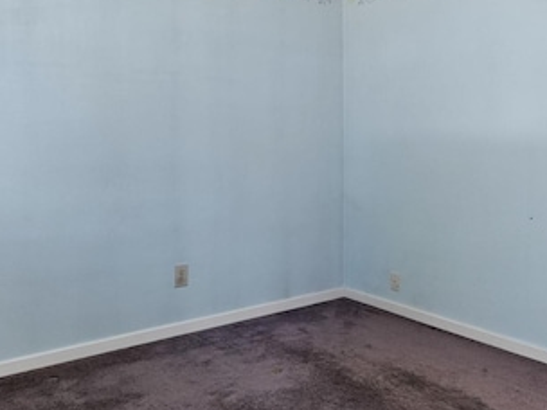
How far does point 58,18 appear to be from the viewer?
2.61 metres

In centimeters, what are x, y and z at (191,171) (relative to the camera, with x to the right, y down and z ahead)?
(-49, -21, 319)

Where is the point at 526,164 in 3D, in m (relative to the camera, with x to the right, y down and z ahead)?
(1.34, -0.23, 2.95)

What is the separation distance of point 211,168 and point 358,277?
4.57 ft

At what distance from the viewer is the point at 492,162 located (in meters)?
3.09

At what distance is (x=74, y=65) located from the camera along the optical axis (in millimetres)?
2684

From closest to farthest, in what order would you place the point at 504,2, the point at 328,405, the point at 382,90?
the point at 328,405 < the point at 504,2 < the point at 382,90

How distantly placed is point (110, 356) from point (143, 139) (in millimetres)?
1174

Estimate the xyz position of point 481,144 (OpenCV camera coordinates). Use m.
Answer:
(1.17, -0.36, 3.13)

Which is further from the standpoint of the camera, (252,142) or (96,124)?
(252,142)

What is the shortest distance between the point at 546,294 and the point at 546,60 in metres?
1.21

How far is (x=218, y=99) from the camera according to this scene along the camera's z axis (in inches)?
128

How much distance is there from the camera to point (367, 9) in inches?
145

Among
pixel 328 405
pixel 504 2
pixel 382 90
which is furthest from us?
pixel 382 90

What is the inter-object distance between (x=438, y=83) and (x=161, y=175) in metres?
1.77

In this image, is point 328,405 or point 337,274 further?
point 337,274

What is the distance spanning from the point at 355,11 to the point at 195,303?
2270 mm

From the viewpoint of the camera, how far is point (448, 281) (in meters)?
3.36

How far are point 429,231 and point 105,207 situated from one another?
6.42ft

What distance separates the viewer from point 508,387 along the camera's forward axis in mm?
2658

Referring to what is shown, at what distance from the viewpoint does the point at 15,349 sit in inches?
105

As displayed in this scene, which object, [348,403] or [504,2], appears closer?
[348,403]

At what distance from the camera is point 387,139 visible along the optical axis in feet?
11.9
